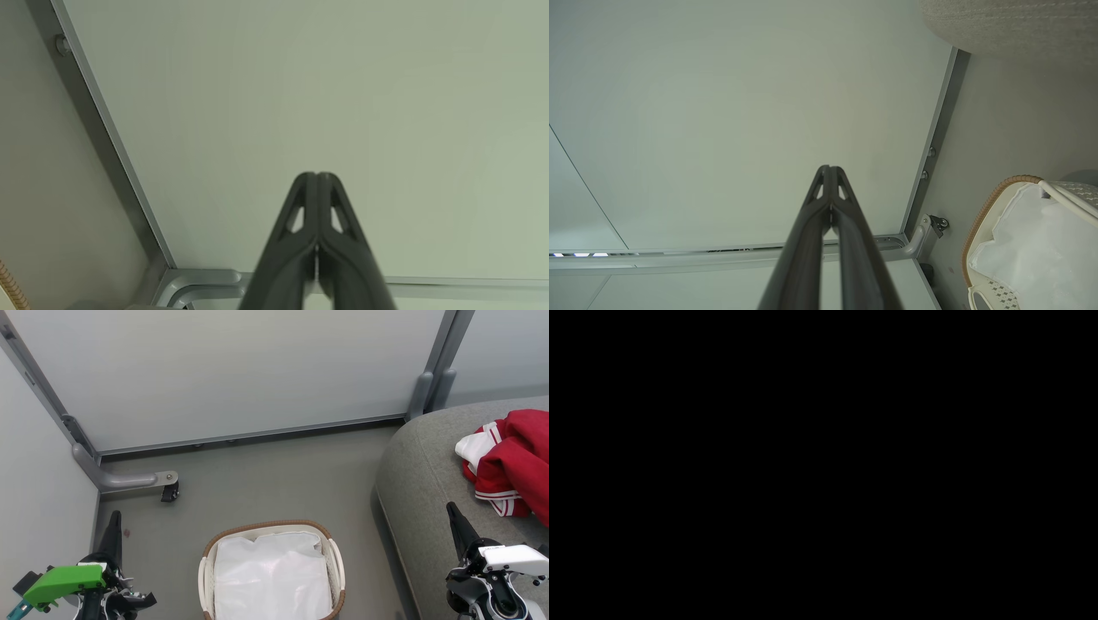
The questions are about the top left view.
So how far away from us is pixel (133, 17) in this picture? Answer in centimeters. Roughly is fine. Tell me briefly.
Somewhere near 58 cm.
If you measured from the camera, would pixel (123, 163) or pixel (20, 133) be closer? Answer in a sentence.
The nearer one is pixel (20, 133).
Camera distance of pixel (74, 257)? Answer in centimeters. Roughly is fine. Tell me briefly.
Around 72 cm.
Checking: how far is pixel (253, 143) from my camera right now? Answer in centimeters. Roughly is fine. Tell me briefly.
68 cm.
